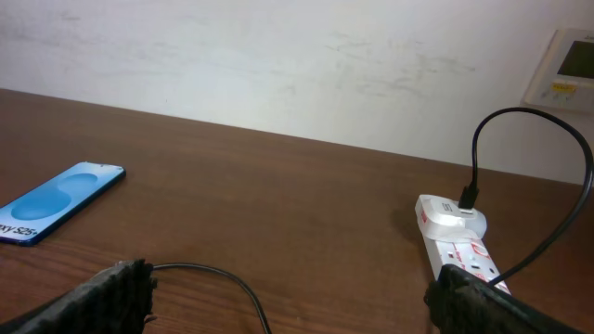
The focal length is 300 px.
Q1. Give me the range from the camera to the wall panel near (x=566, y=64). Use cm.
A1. Around 48.7cm.

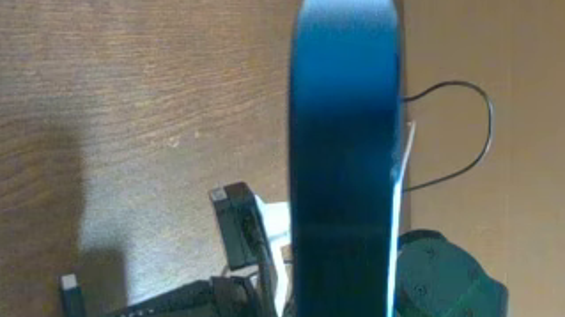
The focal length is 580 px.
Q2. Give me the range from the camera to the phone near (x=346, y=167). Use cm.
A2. Around 5.6cm.

